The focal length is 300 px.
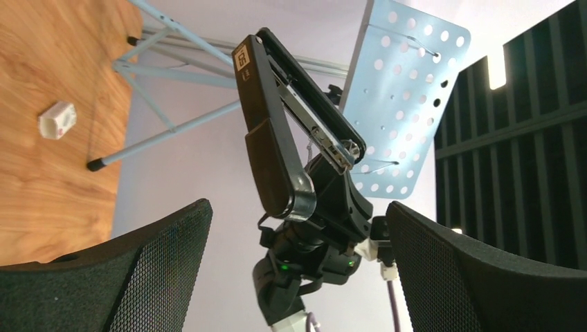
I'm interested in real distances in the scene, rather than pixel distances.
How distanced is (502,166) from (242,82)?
236.5 centimetres

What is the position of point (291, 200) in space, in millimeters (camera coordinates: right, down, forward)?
(-4, 19, 178)

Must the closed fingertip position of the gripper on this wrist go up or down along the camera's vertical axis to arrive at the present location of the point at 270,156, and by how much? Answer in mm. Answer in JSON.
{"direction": "up", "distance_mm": 26}

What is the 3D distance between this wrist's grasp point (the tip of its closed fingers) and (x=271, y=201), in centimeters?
3.7

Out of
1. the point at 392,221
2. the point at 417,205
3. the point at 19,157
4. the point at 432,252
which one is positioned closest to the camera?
the point at 432,252

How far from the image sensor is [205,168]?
0.789 m

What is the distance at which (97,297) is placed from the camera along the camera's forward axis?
0.066 metres

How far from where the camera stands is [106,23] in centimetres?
53.7

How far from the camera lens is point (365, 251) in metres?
0.378

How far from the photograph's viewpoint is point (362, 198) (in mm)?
362

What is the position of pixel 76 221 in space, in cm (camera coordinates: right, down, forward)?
(-37.0, 8.8, 49.1)

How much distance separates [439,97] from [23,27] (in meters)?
0.705

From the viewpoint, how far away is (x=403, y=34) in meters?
0.559

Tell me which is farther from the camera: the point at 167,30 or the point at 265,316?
the point at 167,30

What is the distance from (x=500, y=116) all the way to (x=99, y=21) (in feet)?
7.973

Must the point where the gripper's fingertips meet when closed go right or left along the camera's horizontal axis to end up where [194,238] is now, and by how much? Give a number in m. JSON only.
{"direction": "left", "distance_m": 0.043}

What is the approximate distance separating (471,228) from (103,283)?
2619 millimetres

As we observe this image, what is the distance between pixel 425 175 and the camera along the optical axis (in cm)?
95.8

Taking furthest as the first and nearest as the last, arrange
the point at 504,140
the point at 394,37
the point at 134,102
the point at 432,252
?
the point at 504,140 → the point at 134,102 → the point at 394,37 → the point at 432,252

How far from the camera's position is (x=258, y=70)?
9.16 inches

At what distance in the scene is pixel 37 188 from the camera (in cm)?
37.4

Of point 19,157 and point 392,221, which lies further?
point 19,157

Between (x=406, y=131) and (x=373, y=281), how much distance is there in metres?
0.447

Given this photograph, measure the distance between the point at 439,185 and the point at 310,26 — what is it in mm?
2206

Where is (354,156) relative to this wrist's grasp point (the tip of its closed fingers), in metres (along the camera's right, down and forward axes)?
(0.054, -0.030, 0.137)

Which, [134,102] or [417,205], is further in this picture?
[417,205]

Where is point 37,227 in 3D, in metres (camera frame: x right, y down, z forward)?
(-0.339, 0.075, 0.382)
